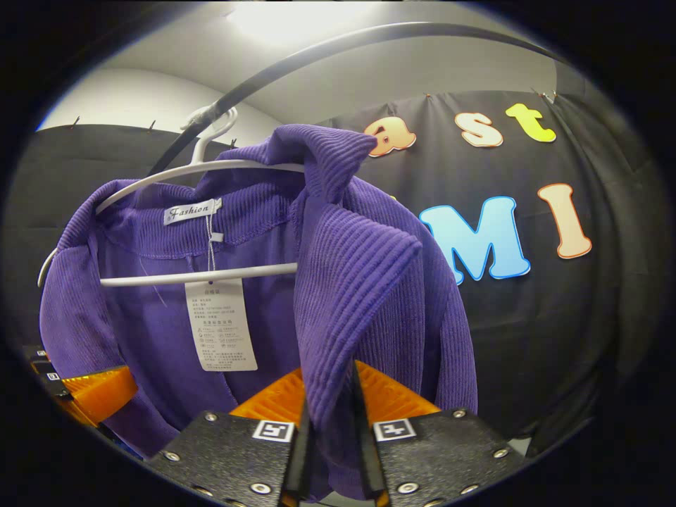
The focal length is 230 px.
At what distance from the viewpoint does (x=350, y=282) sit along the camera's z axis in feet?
0.23

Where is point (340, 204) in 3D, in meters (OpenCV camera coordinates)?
(0.001, -0.025, 0.098)

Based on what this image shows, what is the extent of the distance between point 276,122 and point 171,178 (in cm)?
268.8

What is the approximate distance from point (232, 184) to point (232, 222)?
0.123ft

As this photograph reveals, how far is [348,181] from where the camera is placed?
9.5 centimetres

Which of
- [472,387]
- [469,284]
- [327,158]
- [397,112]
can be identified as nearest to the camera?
[327,158]

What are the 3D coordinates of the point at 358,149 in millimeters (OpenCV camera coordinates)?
(9, -54, 92)

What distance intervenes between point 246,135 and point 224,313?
2.17 meters

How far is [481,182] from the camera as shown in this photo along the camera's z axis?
66.0 centimetres

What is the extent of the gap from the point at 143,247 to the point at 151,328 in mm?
80

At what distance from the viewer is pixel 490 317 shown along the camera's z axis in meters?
0.59

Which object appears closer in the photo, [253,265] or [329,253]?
[329,253]

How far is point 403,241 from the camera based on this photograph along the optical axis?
0.223 feet

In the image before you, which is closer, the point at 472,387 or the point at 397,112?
the point at 472,387

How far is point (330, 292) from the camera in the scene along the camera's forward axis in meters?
0.08

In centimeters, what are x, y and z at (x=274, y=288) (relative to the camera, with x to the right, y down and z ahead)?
(-4.8, 2.9, 16.2)

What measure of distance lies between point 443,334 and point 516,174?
83.2 centimetres

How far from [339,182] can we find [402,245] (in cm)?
4.6

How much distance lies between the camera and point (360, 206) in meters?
0.15

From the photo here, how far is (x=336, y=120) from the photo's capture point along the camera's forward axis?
3.298 feet

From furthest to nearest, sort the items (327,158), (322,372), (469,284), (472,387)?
(469,284), (472,387), (327,158), (322,372)

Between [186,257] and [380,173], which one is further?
[380,173]

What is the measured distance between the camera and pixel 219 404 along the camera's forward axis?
0.450ft
